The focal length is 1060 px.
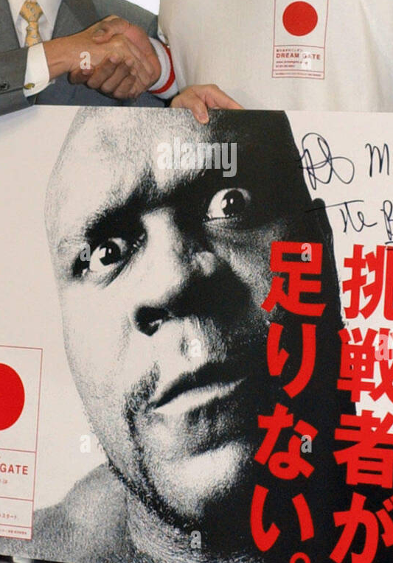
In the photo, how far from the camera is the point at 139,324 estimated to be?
1.34 metres

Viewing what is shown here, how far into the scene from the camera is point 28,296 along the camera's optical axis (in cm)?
139

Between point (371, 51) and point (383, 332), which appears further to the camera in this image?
point (371, 51)

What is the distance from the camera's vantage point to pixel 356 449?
1267 mm

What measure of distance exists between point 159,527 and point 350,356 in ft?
1.03

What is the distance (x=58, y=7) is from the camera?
1.74m

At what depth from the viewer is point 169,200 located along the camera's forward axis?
1339mm

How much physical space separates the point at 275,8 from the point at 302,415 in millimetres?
668

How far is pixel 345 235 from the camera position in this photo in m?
1.28

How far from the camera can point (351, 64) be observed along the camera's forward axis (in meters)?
1.60

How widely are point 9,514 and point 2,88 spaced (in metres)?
0.56

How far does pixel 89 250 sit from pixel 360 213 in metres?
0.35

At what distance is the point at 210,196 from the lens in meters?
1.32

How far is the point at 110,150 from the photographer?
1.37 meters

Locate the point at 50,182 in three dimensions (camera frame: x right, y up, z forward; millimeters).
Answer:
(-193, 131, 1391)

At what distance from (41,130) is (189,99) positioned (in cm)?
21

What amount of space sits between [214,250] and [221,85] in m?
0.44

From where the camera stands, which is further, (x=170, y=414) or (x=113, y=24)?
(x=113, y=24)

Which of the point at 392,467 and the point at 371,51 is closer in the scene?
the point at 392,467

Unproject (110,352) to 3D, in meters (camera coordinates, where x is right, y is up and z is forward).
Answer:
(-0.11, -0.09, 1.35)

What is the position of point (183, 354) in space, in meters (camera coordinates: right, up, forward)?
(-0.02, -0.09, 1.32)
